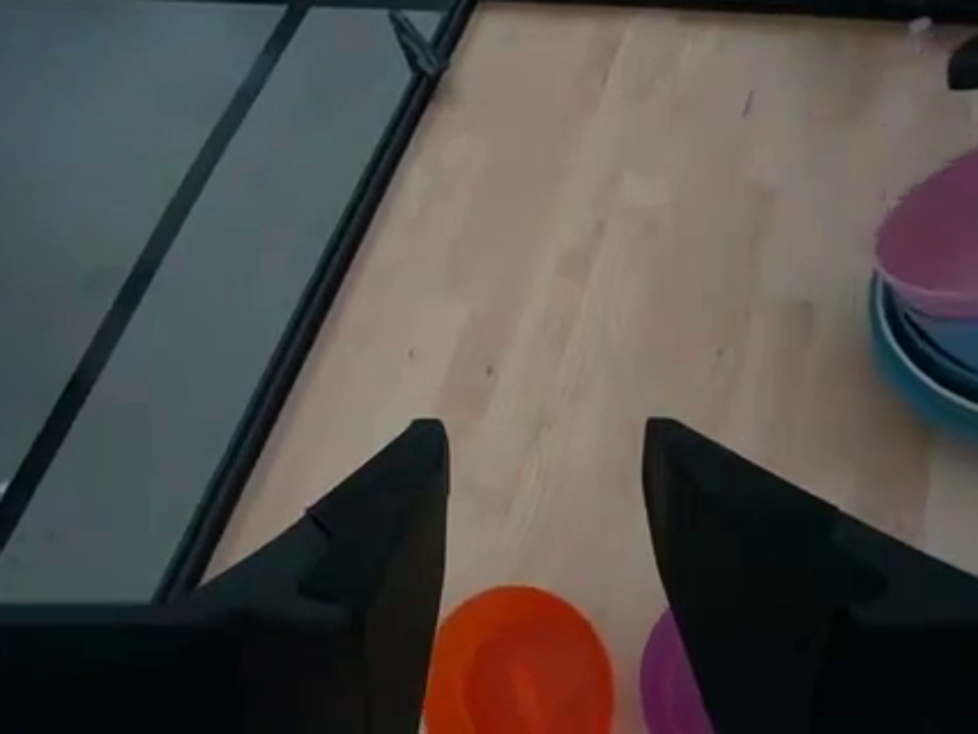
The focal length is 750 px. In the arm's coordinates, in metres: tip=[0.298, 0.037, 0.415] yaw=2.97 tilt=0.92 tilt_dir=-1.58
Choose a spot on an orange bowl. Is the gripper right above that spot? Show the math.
Orange bowl: pixel (518, 661)
Going straight down, the gripper lands at: (646, 704)
Offset right in the image ≈ -0.080 m
Offset up in the image ≈ 0.027 m
Image right, in the arm's axes = (cos(yaw), sin(yaw)) = (cos(2.97), sin(2.97)) = (-0.985, 0.171)
Image up, in the arm's axes = (-sin(yaw), cos(yaw)) = (-0.171, -0.985)
Move = offset right · image right + offset up · image up = -0.080 · (-0.985, 0.171) + 0.027 · (-0.171, -0.985) = (0.074, -0.040) m
Target = tip + move = (0.298, 0.037) + (0.074, -0.040) = (0.372, -0.003) m
Length of the move = √(0.074² + (-0.040)²) = 0.084 m
Lined up (within 0.02 m)? 0.084 ≥ 0.02, so no
